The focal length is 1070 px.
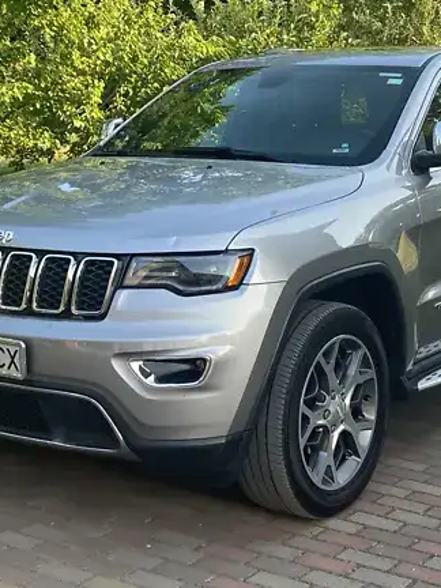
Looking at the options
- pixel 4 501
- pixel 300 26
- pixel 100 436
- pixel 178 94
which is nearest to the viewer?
pixel 100 436

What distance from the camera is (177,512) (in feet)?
14.2

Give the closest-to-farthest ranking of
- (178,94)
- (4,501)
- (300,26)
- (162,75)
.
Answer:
(4,501) → (178,94) → (162,75) → (300,26)

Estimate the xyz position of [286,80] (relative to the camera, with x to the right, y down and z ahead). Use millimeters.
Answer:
(325, -1050, 5211)

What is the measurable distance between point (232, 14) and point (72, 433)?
517 inches

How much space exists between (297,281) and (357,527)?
1.03 meters

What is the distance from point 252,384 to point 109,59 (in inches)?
384

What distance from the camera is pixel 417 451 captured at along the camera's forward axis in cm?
508

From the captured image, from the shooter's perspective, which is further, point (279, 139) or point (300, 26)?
point (300, 26)

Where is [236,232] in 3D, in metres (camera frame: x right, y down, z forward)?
(0.05, -0.22, 3.73)

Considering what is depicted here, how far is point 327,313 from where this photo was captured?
4.02 m

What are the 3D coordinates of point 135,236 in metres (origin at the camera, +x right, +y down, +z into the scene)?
(-0.29, -0.20, 3.69)

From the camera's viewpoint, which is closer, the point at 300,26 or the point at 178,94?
the point at 178,94

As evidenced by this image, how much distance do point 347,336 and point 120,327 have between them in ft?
3.28

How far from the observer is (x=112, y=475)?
464cm

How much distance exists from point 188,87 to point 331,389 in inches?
85.4

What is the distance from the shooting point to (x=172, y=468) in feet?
12.3

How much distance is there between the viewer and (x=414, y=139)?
4703mm

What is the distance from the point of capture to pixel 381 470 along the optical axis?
4.82 meters

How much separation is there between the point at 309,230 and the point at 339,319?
1.24ft

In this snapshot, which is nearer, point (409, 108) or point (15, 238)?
point (15, 238)

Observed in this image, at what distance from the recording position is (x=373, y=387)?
4369 millimetres

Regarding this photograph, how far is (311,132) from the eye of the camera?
15.7 ft
